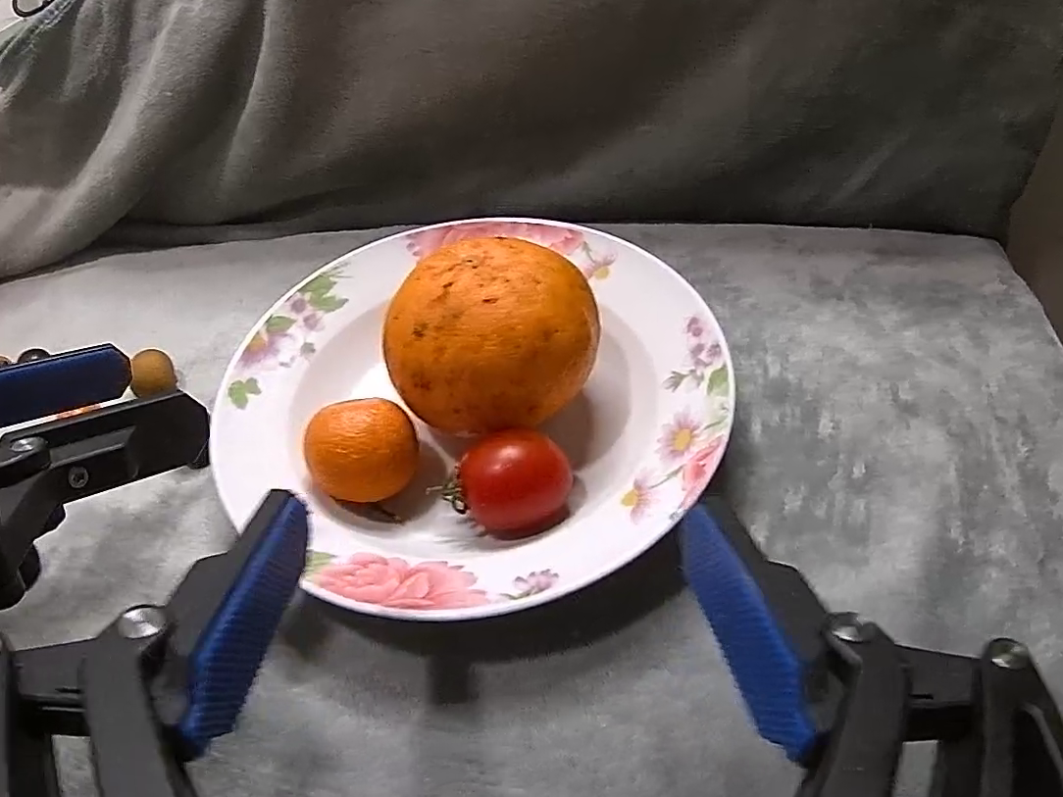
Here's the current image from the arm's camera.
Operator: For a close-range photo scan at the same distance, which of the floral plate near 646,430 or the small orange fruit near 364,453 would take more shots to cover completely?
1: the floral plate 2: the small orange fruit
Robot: 1
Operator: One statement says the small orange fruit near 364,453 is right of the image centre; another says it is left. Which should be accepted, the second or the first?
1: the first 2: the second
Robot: 2
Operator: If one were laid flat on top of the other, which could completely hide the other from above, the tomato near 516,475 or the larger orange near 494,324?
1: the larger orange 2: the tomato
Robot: 1
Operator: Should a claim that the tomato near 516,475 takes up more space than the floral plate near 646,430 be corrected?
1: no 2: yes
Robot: 2
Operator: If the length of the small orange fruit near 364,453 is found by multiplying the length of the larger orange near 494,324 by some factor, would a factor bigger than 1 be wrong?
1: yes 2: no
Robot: 1
